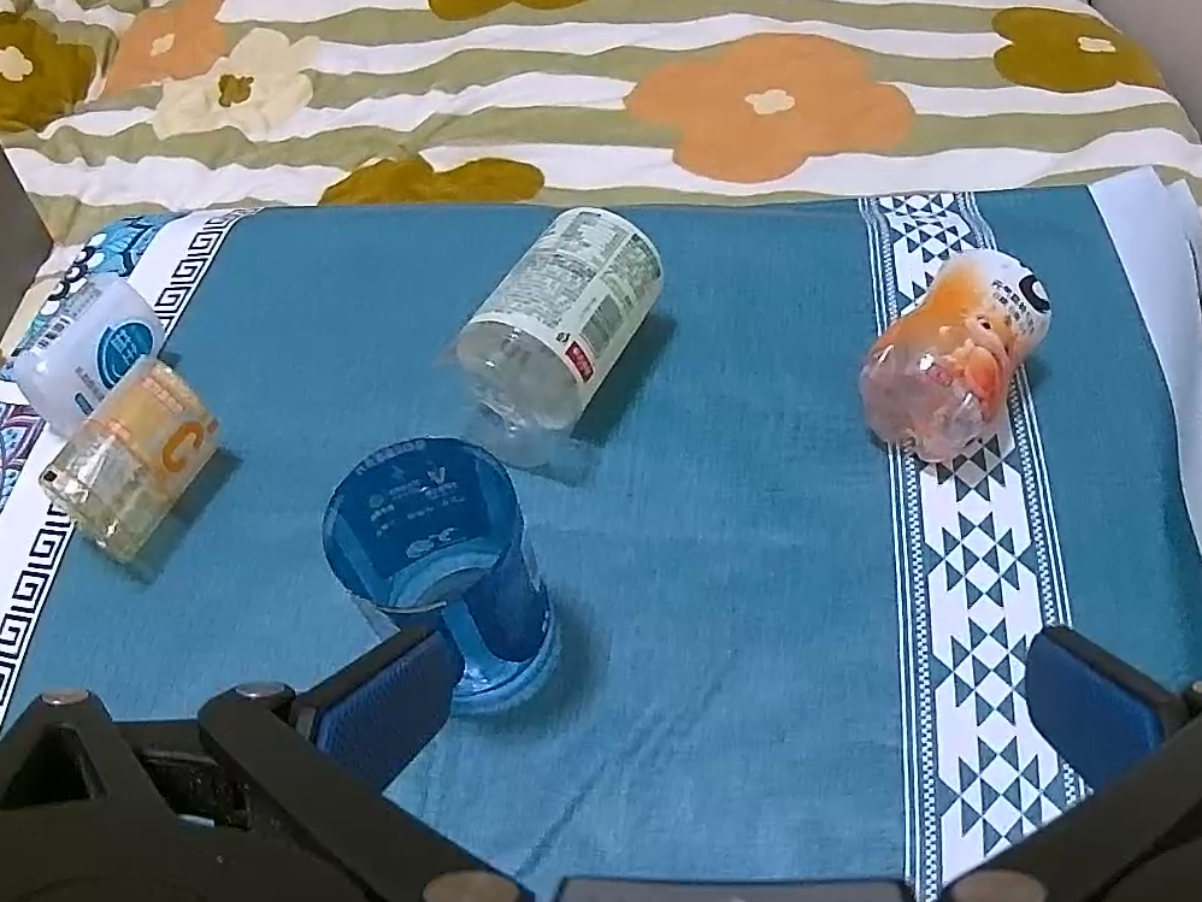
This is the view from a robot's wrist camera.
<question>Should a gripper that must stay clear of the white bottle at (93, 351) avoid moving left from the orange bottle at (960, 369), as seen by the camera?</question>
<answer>yes</answer>
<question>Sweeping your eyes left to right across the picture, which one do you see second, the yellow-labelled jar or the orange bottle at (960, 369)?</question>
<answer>the orange bottle</answer>
